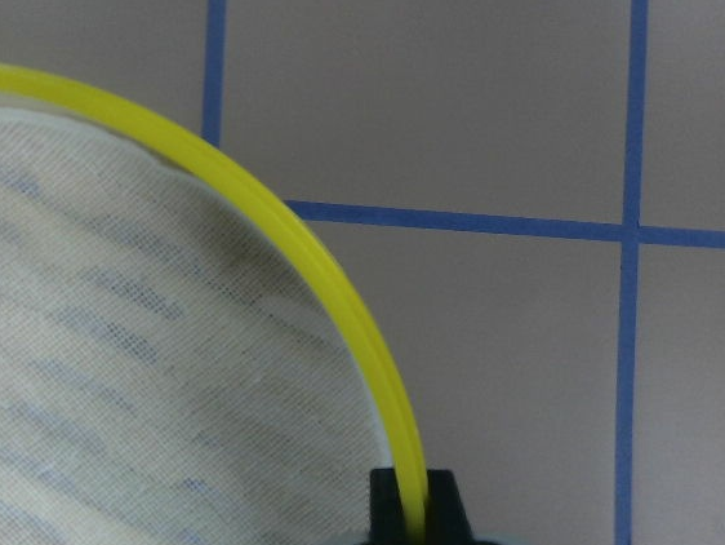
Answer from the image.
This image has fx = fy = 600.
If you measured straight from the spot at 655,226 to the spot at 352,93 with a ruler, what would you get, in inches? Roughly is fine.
It's about 7 inches.

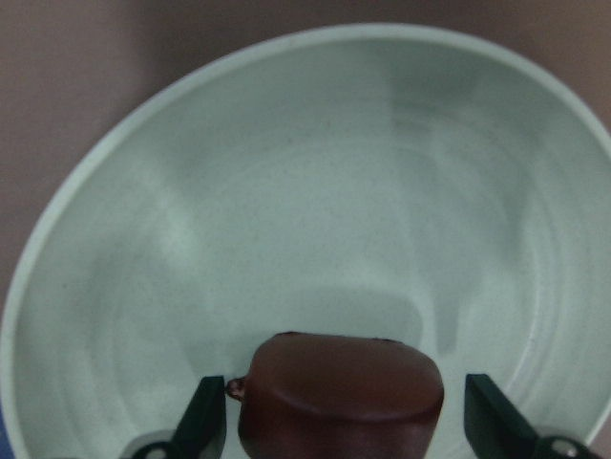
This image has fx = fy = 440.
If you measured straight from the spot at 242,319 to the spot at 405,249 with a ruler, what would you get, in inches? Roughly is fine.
It's about 2 inches.

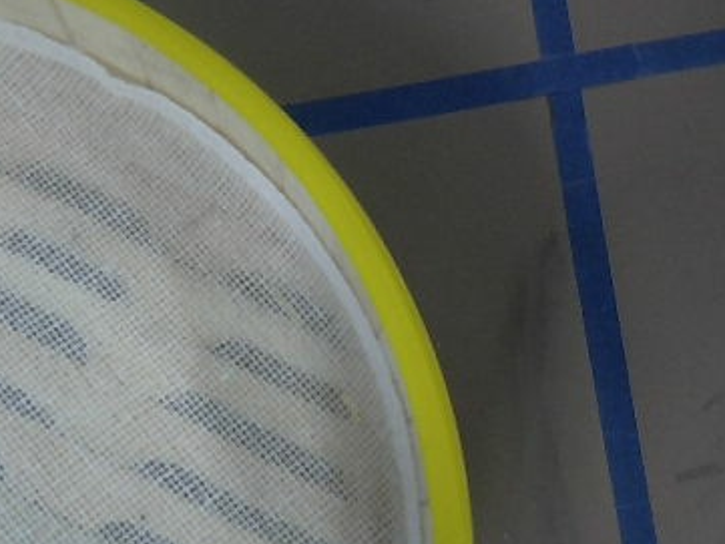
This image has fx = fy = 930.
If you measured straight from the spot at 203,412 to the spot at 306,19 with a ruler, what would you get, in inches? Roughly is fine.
It's about 5 inches.

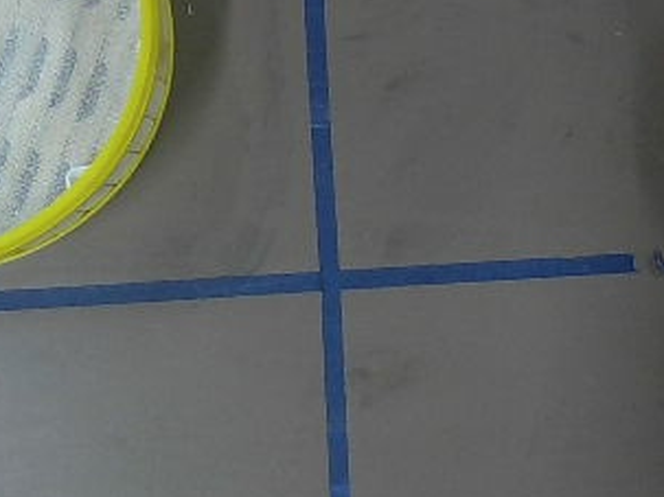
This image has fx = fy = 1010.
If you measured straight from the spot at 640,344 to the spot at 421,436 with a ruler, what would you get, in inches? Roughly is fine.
It's about 5 inches.

